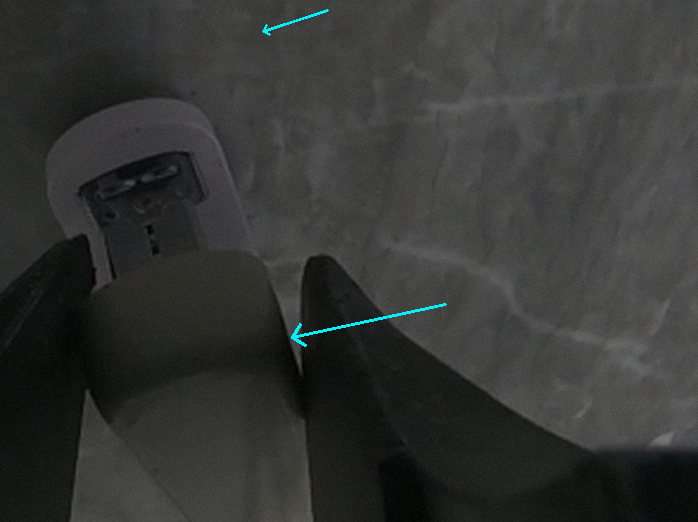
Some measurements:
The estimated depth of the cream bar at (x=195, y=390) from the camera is 12.5 cm.
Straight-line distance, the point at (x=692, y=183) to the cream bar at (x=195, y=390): 15.7 cm.
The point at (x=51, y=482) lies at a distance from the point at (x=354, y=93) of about 9.5 cm.
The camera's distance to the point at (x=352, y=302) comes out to 12.0 cm.
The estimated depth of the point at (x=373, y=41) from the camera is 16.9 cm.
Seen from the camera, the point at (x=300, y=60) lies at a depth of 16.6 cm.
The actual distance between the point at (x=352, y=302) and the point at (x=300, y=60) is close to 6.2 cm.
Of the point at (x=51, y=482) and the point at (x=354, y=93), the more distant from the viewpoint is the point at (x=354, y=93).
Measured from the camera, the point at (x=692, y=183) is 23.7 cm away.
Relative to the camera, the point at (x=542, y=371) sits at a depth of 26.5 cm.
